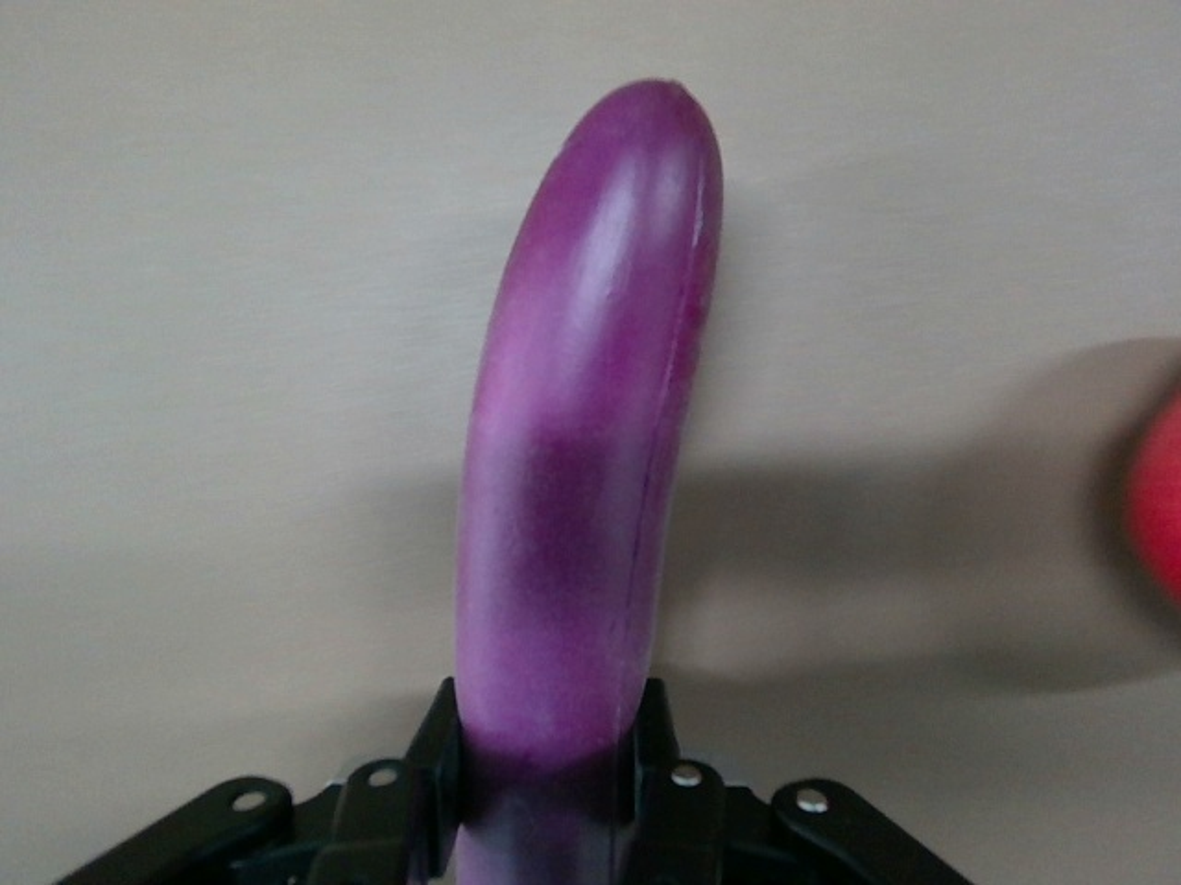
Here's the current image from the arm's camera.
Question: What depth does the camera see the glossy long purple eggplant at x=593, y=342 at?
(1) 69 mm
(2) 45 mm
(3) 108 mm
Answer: (3)

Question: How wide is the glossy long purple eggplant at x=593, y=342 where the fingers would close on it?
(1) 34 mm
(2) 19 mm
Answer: (1)

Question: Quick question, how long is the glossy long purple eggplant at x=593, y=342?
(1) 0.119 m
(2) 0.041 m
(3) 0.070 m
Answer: (1)

